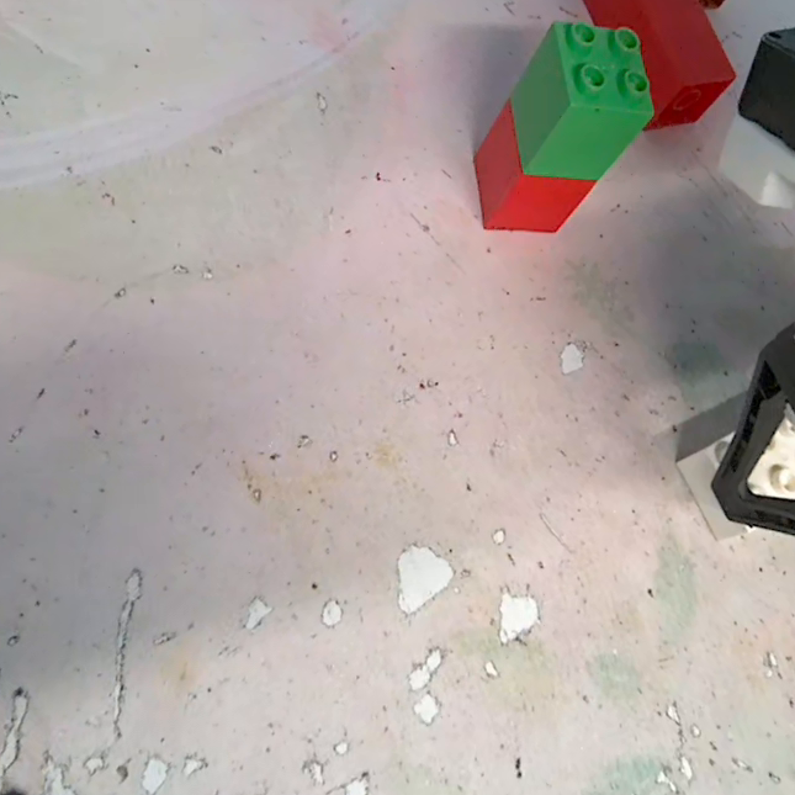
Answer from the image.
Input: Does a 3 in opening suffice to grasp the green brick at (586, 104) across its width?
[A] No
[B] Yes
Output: B
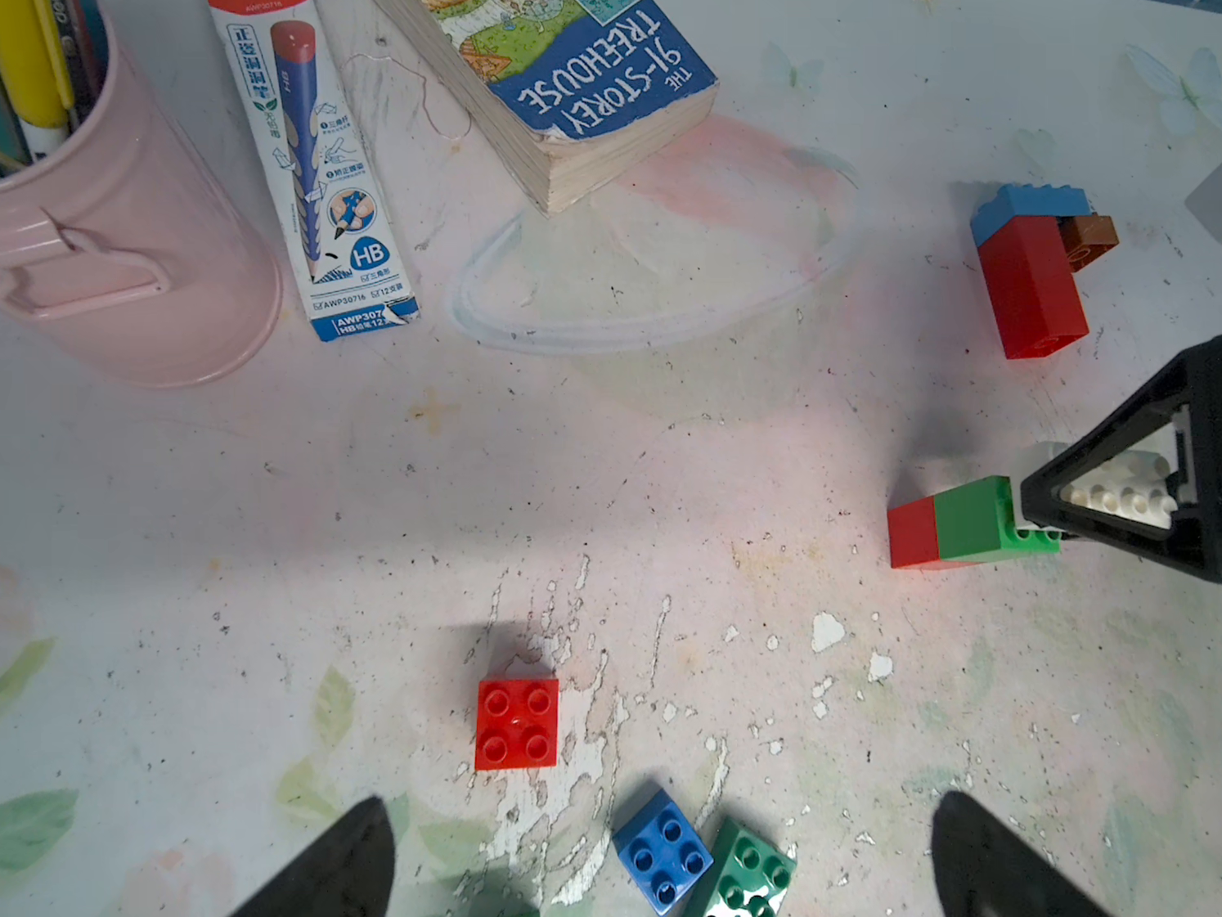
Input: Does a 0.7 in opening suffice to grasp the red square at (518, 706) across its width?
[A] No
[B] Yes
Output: A
